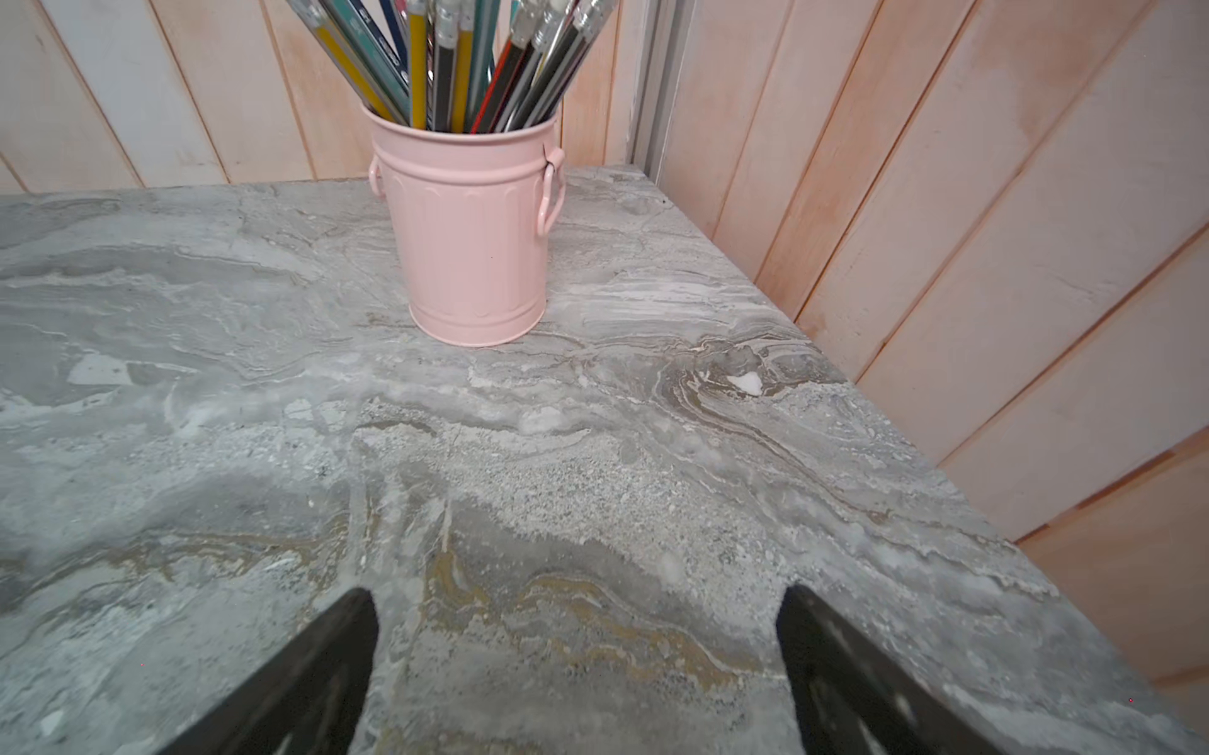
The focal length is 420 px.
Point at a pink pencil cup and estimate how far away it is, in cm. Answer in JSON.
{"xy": [468, 190], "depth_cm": 19.2}
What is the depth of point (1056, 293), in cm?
20.4
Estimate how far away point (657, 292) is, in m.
0.327
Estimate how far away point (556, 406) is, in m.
0.239
